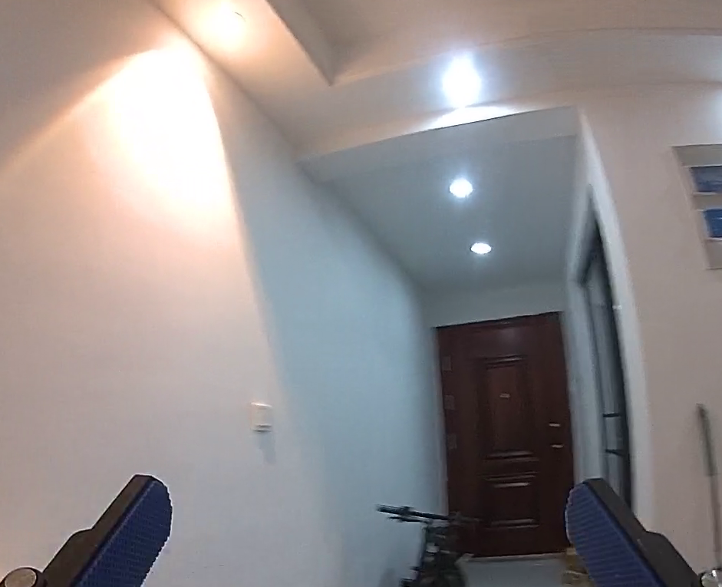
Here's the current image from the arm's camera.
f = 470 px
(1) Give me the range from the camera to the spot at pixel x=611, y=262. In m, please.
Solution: 1.697 m
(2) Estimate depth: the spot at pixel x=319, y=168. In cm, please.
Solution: 215.3 cm
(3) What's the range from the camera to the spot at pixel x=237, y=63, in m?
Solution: 1.544 m
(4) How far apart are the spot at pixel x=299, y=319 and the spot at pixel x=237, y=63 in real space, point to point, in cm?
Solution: 103.7 cm
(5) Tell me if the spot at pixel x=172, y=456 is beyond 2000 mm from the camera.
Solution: no
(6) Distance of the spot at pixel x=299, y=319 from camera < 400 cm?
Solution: yes
